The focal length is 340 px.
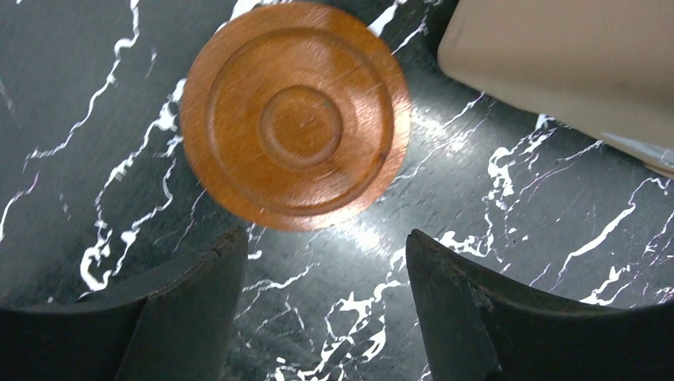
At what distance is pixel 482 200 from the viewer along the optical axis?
0.668 ft

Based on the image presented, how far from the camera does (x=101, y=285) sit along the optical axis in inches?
7.62

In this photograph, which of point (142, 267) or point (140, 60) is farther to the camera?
point (142, 267)

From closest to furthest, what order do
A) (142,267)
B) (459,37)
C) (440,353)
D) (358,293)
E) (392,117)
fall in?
(440,353)
(459,37)
(392,117)
(142,267)
(358,293)

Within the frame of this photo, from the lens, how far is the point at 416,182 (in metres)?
0.20

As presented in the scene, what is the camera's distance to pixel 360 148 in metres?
0.17

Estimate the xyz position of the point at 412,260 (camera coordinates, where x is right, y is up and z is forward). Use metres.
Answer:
(0.033, -0.028, 0.141)

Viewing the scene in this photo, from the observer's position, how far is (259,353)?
226 millimetres

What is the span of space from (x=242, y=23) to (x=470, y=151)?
0.13m

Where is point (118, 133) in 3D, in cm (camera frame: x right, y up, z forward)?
(-10.4, 2.9, 16.6)

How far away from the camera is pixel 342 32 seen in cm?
15.1

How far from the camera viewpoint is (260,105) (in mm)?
161

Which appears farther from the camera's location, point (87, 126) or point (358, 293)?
point (358, 293)

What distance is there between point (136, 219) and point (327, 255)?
0.11 metres

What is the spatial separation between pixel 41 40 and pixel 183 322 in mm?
147

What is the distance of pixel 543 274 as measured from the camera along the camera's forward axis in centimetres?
23.0

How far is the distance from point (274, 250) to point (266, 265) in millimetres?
11

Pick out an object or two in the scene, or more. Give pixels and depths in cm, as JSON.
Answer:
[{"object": "stray wooden coaster", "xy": [296, 114], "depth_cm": 16.8}]
